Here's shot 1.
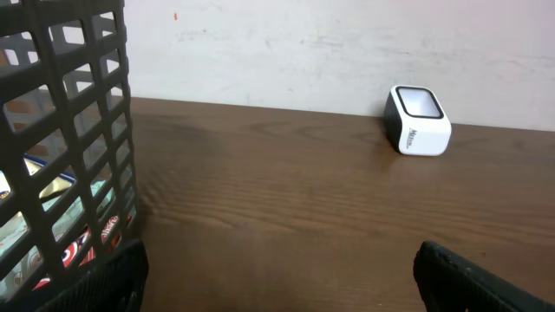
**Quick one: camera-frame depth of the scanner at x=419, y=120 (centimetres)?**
45.3 cm

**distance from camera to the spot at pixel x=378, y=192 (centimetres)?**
39.1 cm

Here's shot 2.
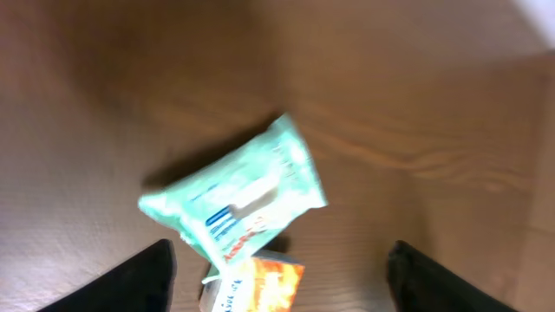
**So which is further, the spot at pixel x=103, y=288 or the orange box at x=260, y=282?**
the orange box at x=260, y=282

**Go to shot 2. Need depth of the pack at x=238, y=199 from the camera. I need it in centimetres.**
19.2 cm

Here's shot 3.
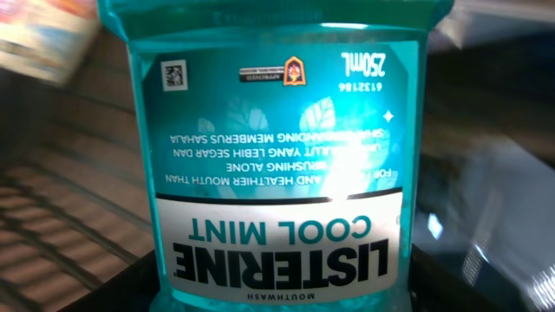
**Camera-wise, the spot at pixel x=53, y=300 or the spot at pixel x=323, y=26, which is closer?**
the spot at pixel x=323, y=26

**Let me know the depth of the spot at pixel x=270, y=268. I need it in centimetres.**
6.6 cm

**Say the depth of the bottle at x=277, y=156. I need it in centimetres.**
6.2 cm

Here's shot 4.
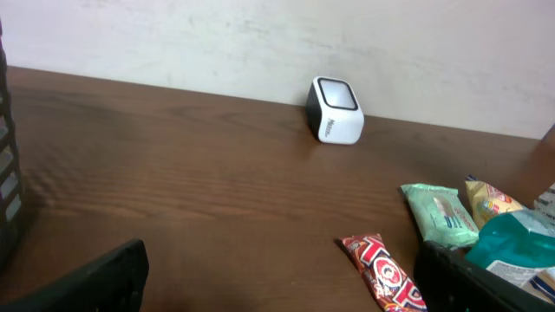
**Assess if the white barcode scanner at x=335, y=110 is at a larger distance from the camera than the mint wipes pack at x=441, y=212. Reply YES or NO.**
YES

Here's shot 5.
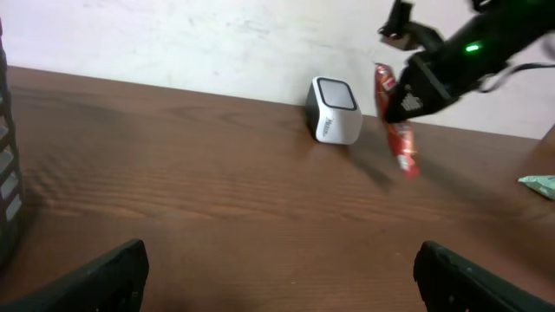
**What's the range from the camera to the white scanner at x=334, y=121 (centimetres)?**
48.9 cm

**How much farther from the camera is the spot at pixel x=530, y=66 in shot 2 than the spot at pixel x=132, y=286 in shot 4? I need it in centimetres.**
42.8 cm

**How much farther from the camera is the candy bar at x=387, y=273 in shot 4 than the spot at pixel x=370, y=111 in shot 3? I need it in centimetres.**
21.3 cm

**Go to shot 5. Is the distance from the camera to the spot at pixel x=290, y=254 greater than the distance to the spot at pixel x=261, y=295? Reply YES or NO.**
YES

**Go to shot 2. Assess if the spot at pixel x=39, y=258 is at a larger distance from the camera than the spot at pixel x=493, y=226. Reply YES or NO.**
NO

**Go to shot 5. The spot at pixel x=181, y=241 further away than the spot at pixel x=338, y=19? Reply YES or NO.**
NO

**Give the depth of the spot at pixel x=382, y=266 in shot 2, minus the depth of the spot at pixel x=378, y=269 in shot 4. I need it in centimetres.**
6.2 cm

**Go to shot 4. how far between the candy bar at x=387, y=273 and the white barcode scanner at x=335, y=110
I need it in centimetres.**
29.8 cm

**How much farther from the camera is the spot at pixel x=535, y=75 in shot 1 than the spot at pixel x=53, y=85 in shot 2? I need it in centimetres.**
40.4 cm

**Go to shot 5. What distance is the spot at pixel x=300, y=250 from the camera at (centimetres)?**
30.7 cm

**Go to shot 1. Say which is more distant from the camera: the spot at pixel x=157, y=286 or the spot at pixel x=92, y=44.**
the spot at pixel x=157, y=286

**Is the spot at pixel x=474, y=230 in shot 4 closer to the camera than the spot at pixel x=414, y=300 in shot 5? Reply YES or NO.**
NO

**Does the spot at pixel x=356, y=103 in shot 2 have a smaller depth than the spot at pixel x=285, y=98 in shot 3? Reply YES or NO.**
NO

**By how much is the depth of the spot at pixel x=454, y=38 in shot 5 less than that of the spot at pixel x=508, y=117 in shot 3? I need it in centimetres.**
20.2 cm

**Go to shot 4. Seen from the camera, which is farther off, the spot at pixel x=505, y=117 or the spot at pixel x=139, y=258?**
the spot at pixel x=505, y=117

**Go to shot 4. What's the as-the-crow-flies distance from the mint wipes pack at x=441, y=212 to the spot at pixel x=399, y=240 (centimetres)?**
6.8 cm

